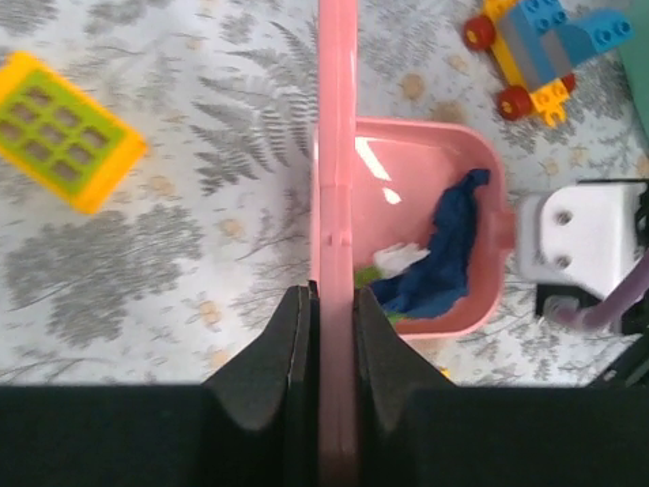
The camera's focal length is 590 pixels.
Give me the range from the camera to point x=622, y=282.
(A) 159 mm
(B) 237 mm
(B) 237 mm
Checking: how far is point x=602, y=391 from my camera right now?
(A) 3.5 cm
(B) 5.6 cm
(A) 3.5 cm
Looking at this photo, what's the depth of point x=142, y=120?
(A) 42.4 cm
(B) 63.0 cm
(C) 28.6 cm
(A) 42.4 cm
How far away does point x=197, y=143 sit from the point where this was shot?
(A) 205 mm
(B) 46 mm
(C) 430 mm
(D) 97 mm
(C) 430 mm
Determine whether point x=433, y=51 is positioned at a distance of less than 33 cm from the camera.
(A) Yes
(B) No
(B) No
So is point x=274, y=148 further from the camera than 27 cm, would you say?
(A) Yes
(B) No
(A) Yes
